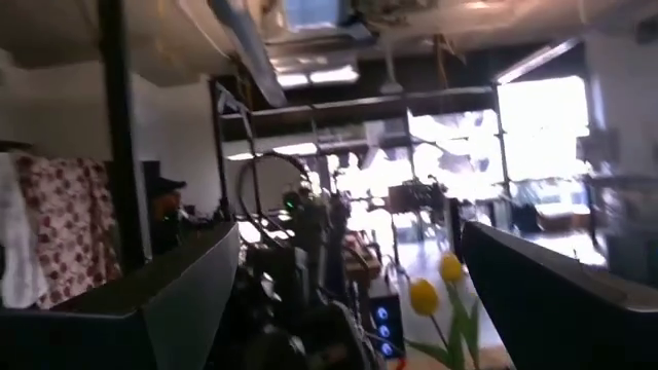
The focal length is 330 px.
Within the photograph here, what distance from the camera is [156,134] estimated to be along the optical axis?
4179 mm

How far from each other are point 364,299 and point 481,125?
10.892 ft

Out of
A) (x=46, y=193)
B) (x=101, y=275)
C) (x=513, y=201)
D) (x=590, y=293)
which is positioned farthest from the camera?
(x=513, y=201)

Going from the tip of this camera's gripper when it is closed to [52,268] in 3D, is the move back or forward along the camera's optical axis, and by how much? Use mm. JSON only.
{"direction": "forward", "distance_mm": 2569}

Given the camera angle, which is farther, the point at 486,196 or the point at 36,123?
the point at 486,196

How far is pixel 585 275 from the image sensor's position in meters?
0.069

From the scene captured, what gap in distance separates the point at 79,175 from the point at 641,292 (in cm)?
384.7

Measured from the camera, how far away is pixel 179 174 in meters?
4.188

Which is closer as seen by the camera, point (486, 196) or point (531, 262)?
point (531, 262)

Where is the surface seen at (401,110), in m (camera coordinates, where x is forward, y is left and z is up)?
(4.309, -0.960, 0.917)

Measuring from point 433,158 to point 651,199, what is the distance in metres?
2.033

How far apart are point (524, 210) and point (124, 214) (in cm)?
439.9

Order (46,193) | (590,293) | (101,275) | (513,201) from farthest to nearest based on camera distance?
(513,201), (101,275), (46,193), (590,293)

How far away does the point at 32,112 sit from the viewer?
3.263m

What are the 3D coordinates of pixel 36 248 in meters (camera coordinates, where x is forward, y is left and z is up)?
(2.545, 2.247, -0.518)

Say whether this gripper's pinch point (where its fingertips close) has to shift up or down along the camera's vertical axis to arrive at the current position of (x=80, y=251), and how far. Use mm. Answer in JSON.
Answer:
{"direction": "down", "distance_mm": 619}

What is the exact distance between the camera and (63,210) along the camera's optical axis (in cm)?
284.8

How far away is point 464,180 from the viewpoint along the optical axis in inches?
162.56

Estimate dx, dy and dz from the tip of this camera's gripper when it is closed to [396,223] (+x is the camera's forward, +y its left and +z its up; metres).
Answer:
(3.932, -0.827, -0.493)

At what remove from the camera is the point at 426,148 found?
13.711 feet

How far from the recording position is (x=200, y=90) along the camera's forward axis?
445.4 cm

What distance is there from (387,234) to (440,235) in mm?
649

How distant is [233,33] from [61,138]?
233.3cm

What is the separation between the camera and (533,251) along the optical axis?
82mm

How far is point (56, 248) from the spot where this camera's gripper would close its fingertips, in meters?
3.504

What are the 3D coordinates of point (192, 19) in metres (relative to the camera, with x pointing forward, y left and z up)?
(3.278, 1.333, 1.610)
